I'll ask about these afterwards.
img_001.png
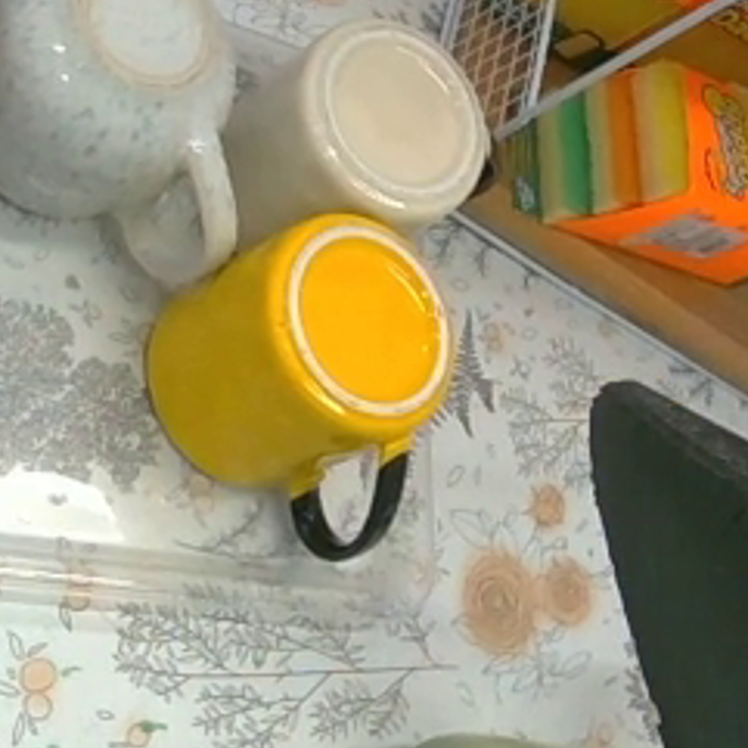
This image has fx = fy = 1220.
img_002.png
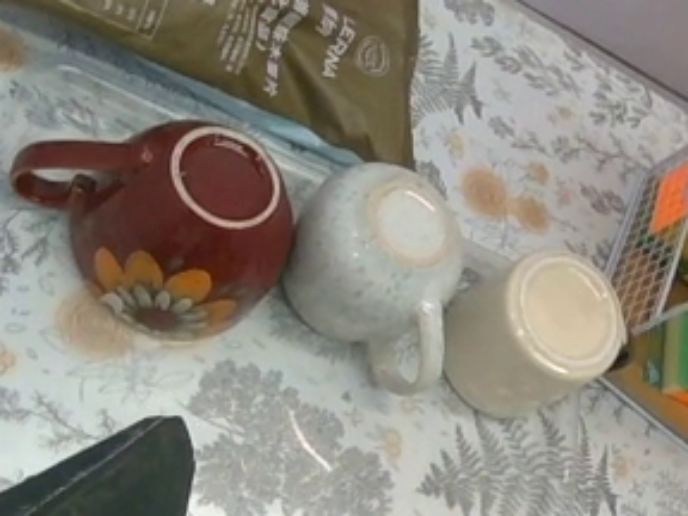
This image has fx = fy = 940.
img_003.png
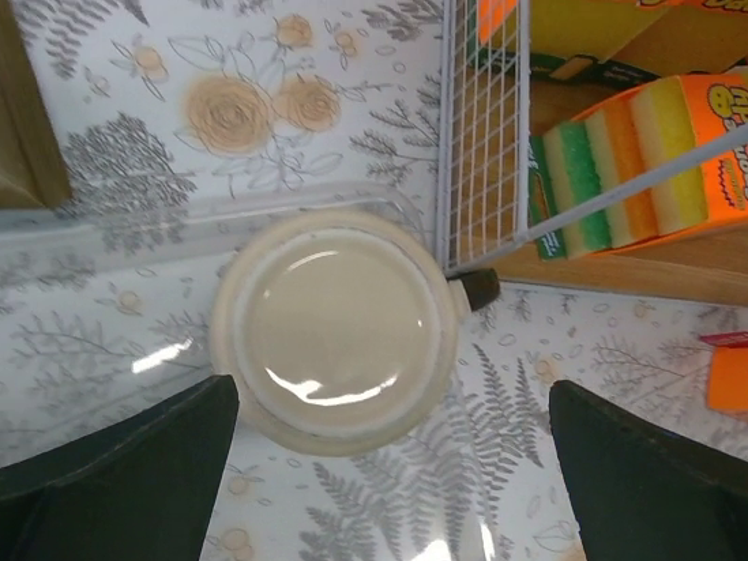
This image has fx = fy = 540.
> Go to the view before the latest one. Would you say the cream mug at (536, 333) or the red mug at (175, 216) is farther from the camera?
cream mug
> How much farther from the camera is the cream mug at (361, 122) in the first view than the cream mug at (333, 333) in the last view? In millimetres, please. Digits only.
275
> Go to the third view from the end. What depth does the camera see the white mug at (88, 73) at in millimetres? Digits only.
397
